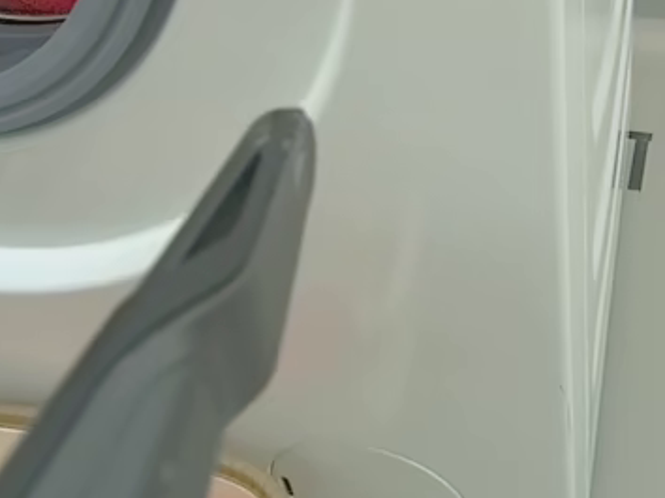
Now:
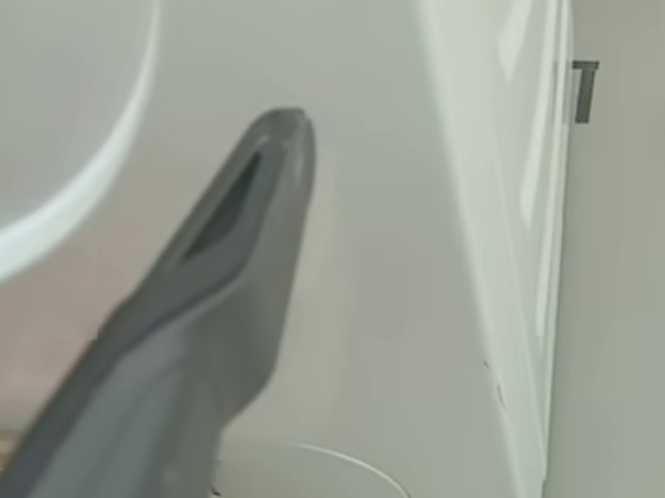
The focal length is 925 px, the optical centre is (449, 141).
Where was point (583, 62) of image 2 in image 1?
[638, 133]
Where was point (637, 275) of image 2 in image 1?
out of view
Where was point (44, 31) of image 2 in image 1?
[229, 63]
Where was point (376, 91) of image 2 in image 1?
[509, 138]
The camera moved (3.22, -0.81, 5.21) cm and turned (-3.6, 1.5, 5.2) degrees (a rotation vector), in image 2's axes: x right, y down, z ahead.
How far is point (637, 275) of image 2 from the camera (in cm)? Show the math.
Match in image 1: out of view, so can't triangulate
Depth ≈ 63.8 cm
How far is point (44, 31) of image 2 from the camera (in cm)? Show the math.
Match in image 1: (229, 63)
Lens distortion: small
Corrected for the turn = (229, 63) rotated by (3.6, -1.5, -5.2) degrees = (193, 25)
Shift in x = 193 − 44 = 149 px
Pixels from centre = 193 − 449 = -256 px
Depth = (focal length × move right − pixels from centre × move ahead) ÷ shift = (925 × 3.22 − (-256) × 5.21) ÷ 149 = (2978.5 − (-1333.76)) ÷ 149 = 4312.26 ÷ 149 = 28.9 cm
